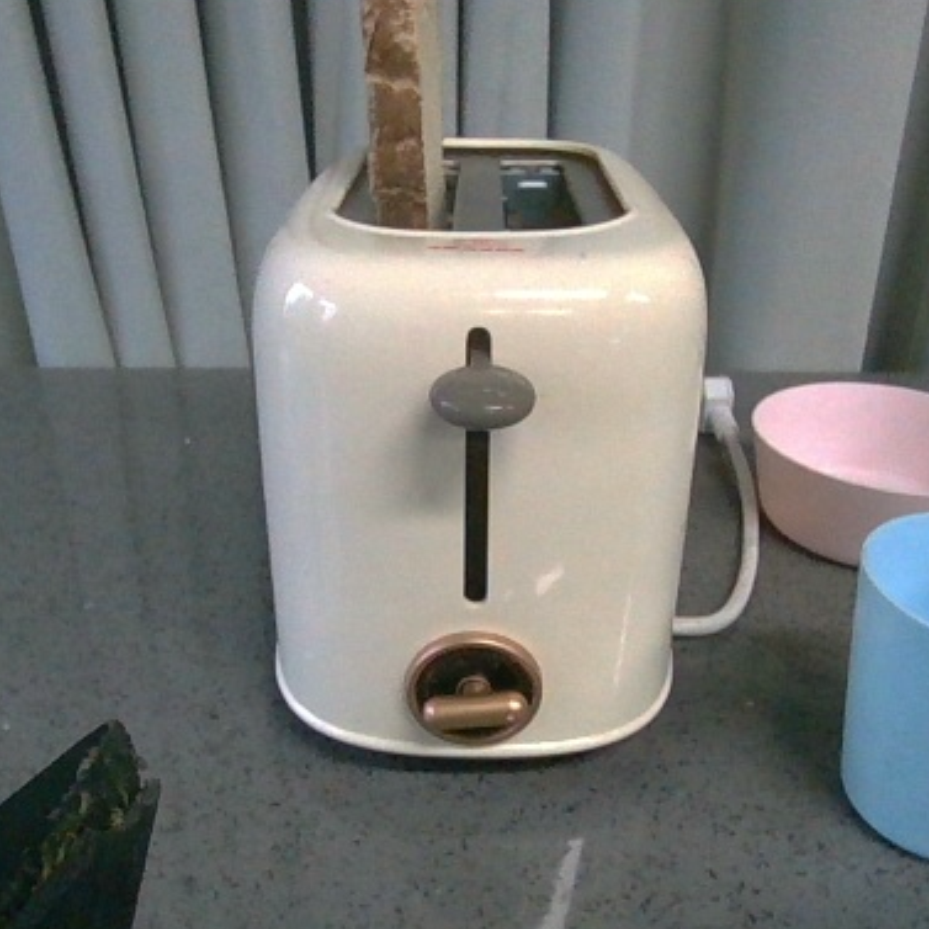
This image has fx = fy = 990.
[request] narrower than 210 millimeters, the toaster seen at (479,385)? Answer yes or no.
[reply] yes
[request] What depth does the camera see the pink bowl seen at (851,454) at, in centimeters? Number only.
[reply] 49.1
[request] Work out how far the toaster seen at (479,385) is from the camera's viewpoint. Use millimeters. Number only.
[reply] 221
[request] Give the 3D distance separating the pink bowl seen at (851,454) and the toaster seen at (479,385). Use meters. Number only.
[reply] 0.334
